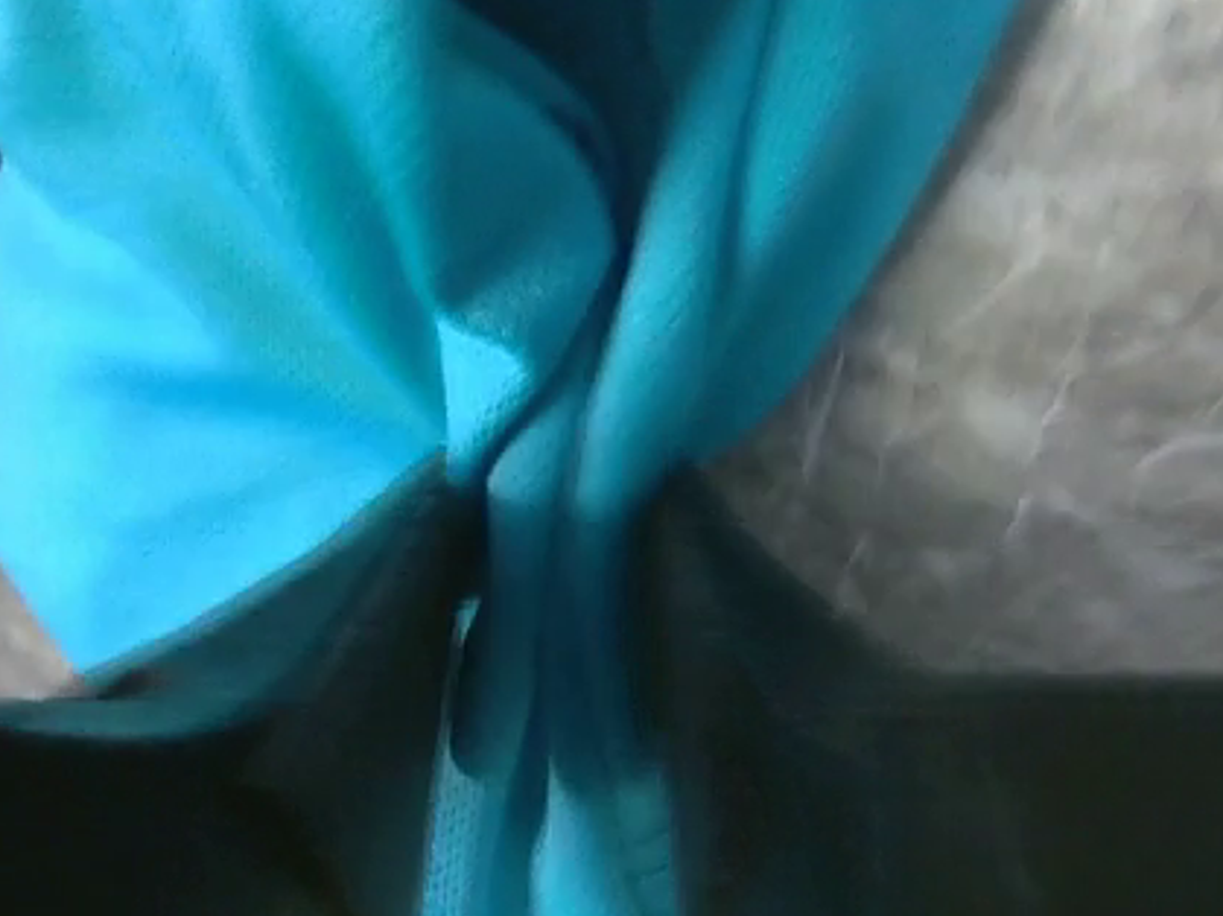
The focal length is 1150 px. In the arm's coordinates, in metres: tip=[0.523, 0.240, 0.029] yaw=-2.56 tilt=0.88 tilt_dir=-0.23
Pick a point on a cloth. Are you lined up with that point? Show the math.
Cloth: pixel (468, 30)
Spot straight below the gripper: (597, 454)
Error right in the image ≈ 0.009 m (as if seen from straight overhead; perspective puts the point's pixel left of the landing spot)
Error up in the image ≈ 0.057 m
Image right, in the arm's axes = (cos(yaw), sin(yaw)) = (cos(-2.56), sin(-2.56)) = (-0.836, -0.549)
Image up, in the arm's axes = (-sin(yaw), cos(yaw)) = (0.549, -0.836)
Move = error right * image right + error up * image up = 0.009 * (-0.836, -0.549) + 0.057 * (0.549, -0.836) = (0.024, -0.053) m
Goal = tip + move = (0.523, 0.240) + (0.024, -0.053) = (0.547, 0.187) m
Length of the move = sqrt(0.024^2 + (-0.053)^2) = 0.058 m
Lined up (within 0.02 m)? 0.058 >= 0.02, so no
